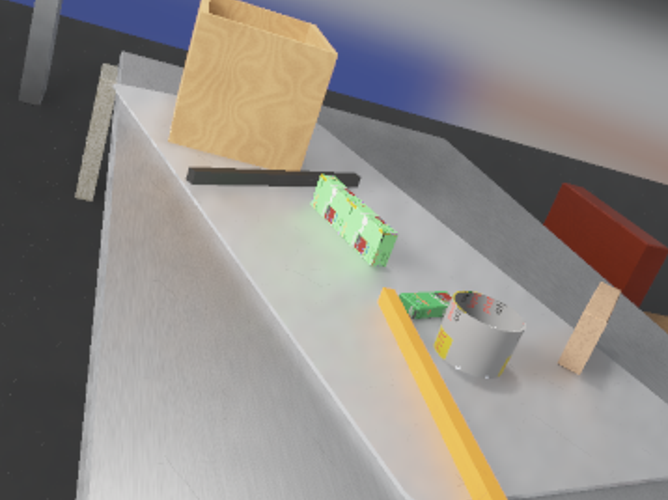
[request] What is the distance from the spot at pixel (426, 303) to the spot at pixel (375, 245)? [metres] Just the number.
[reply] 0.074
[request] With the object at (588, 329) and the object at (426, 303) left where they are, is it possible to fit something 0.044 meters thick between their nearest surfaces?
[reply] yes
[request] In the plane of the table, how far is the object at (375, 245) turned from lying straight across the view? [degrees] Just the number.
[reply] 62
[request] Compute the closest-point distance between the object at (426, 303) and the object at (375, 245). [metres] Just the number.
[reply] 0.053
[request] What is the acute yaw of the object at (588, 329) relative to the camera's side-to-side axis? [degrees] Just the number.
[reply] 62
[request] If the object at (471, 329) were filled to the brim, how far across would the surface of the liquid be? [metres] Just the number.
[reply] 0.048
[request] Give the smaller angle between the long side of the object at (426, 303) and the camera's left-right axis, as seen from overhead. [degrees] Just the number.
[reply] 38
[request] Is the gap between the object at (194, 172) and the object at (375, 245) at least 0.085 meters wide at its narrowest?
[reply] no
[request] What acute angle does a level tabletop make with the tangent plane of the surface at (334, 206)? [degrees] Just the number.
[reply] 89
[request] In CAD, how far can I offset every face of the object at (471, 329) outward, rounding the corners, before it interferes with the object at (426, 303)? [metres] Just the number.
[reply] 0.022
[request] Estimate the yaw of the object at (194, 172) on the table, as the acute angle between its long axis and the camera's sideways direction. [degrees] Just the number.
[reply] 43
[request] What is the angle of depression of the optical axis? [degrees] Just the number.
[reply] 21
